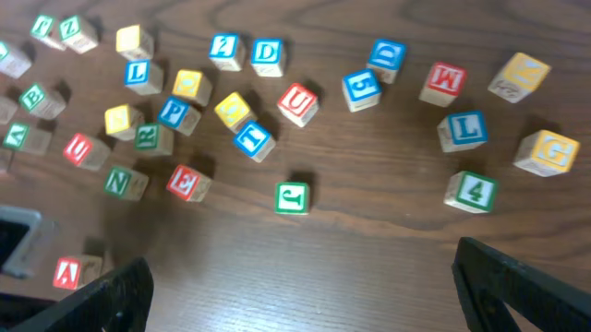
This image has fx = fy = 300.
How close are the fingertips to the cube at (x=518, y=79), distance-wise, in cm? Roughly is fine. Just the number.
30

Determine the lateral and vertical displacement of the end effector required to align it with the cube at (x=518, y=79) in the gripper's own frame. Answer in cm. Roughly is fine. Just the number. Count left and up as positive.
(-21, 3)

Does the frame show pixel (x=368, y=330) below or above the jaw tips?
below

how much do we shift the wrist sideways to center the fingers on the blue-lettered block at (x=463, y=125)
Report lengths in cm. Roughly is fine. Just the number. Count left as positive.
-16

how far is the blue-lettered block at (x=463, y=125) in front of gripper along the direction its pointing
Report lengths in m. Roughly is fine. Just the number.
0.20

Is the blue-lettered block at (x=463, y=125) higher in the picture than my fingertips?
yes

